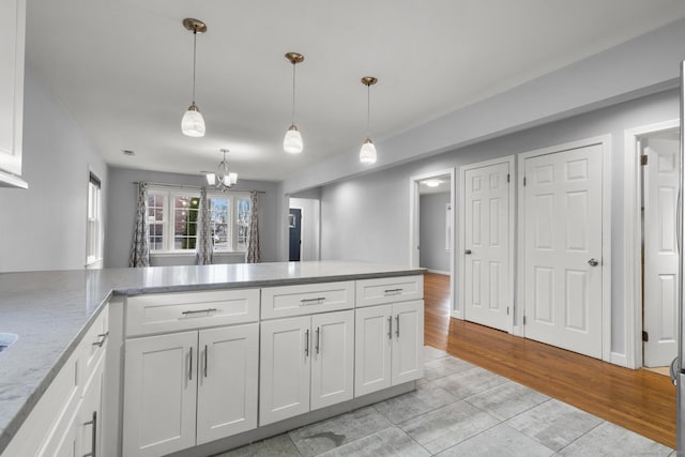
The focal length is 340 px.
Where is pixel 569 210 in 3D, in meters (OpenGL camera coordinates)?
(2.24, 0.18, -3.32)

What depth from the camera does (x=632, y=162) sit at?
9.46 feet

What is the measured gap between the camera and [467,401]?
7.53ft

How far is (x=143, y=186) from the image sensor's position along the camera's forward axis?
7.02 meters

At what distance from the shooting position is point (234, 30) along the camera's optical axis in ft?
7.20

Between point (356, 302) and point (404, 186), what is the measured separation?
3744 mm

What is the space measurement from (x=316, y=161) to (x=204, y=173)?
9.38 feet

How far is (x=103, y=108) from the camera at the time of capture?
3.57 m

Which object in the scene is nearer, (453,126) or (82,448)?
(82,448)

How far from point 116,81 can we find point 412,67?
2.54m

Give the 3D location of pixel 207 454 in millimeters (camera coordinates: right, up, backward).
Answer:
(-690, -1151, -1724)

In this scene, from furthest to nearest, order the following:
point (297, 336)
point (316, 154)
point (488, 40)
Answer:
point (316, 154)
point (488, 40)
point (297, 336)

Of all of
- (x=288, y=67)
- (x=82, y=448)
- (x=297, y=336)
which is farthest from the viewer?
(x=288, y=67)

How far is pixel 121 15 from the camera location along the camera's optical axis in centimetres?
204

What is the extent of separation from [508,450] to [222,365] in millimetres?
1564

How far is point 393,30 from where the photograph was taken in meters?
2.18

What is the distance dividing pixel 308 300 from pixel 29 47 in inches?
106

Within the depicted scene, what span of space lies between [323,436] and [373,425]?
1.01 ft

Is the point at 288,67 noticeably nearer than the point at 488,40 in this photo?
No

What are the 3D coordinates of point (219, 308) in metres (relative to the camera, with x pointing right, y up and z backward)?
(-0.62, -0.40, -1.70)

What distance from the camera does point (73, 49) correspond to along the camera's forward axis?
242cm

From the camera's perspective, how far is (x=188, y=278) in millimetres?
1779

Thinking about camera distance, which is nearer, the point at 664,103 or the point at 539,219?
the point at 664,103
